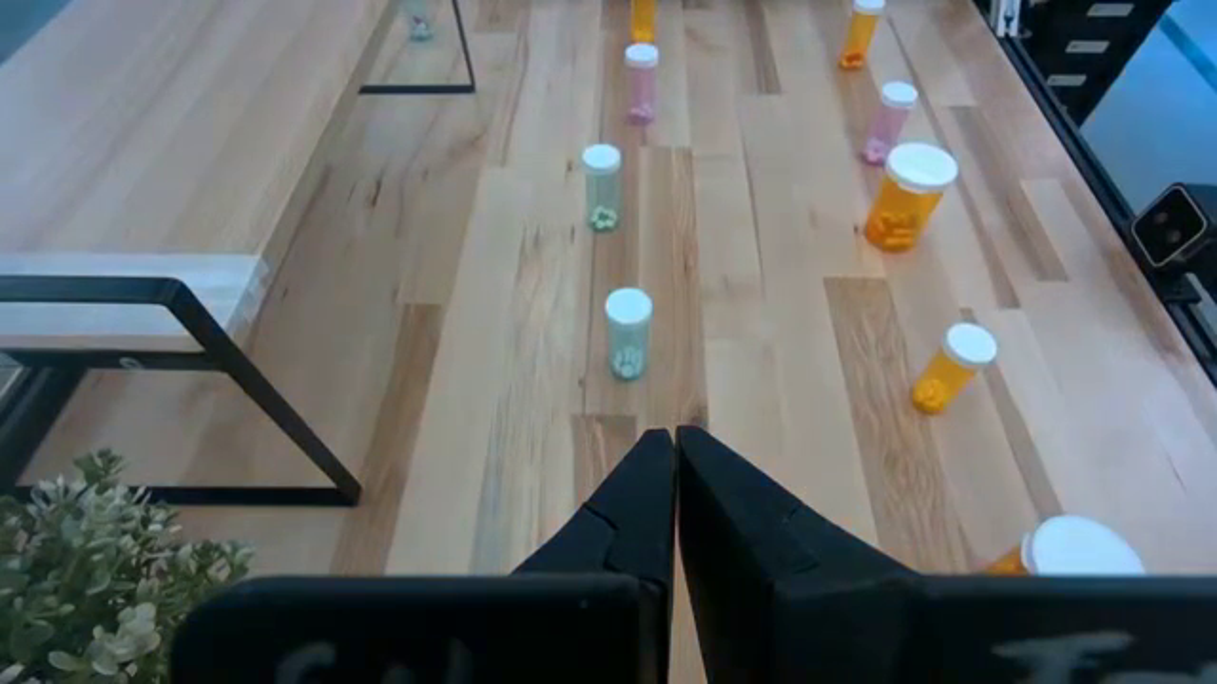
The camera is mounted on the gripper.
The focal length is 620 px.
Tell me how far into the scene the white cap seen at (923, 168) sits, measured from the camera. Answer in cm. 40.7
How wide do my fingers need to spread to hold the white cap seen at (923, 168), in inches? 1.8
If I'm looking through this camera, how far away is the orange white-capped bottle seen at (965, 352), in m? 0.331
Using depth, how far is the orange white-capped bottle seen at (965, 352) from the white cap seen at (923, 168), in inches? 5.7
